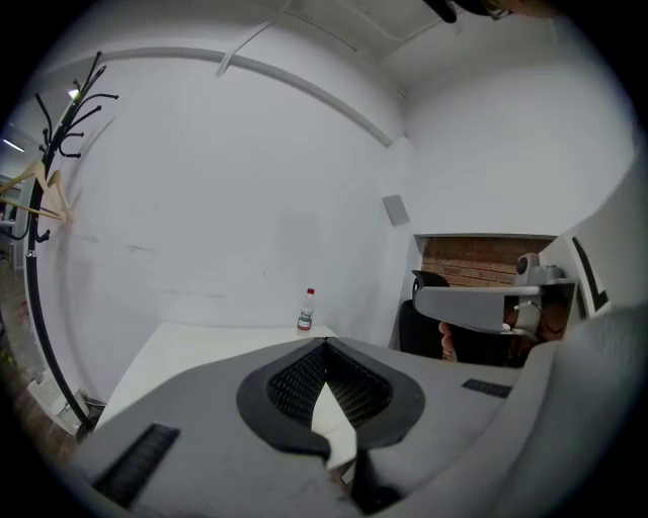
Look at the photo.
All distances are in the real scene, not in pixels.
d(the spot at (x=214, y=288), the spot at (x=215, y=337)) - 204 millimetres
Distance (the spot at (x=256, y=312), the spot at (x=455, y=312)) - 747 millimetres
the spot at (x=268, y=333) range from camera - 652 millimetres
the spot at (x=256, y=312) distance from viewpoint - 674 millimetres
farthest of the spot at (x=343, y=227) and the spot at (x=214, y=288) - the spot at (x=343, y=227)
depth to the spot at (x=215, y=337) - 501 millimetres
